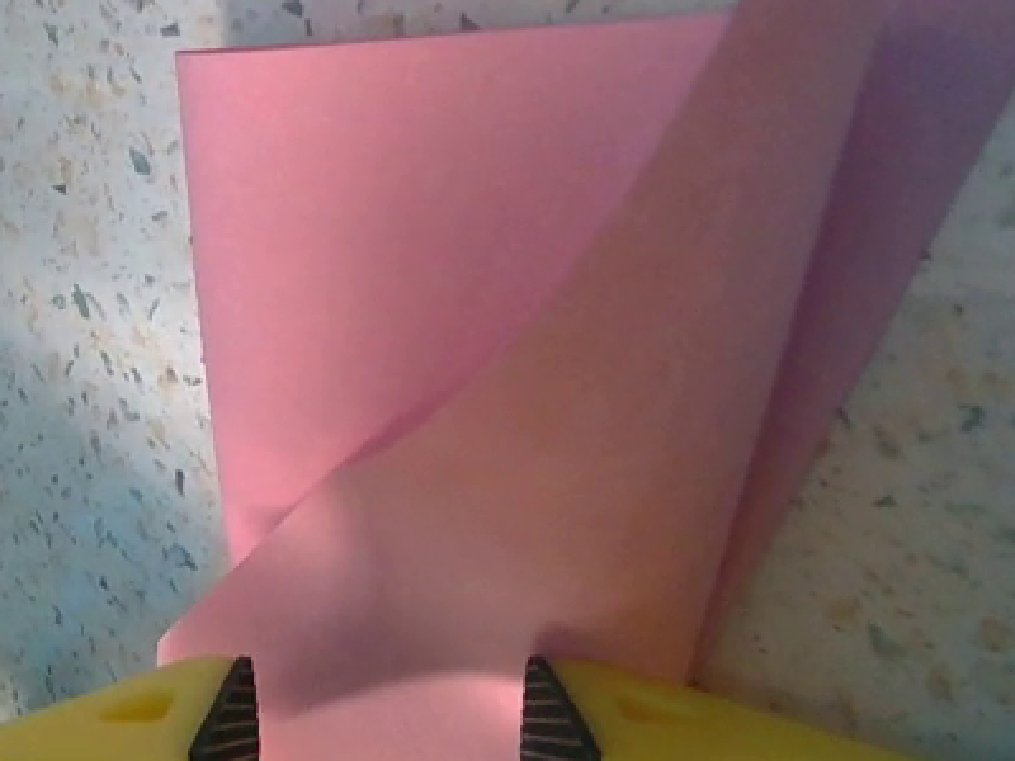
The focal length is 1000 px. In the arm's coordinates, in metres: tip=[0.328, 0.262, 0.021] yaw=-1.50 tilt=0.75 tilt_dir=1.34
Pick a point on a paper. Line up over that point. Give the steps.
Paper: pixel (399, 252)
Spot straight below the gripper: (446, 667)
Gap right in the picture ≈ -0.006 m
Gap up in the picture ≈ 0.042 m
Picture right, in the arm's axes = (cos(yaw), sin(yaw)) = (cos(-1.50), sin(-1.50)) = (0.071, -0.997)
Picture up, in the arm's axes = (-sin(yaw), cos(yaw)) = (0.997, 0.071)
Move = gap right × picture right + gap up × picture up = -0.006 × (0.071, -0.997) + 0.042 × (0.997, 0.071) = (0.041, 0.009) m
Target = tip + move = (0.328, 0.262) + (0.041, 0.009) = (0.369, 0.271) m
Distance to move = √(0.041² + 0.009²) = 0.042 m
Lined up before the move (within 0.02 m)? 0.042 ≥ 0.02, so no
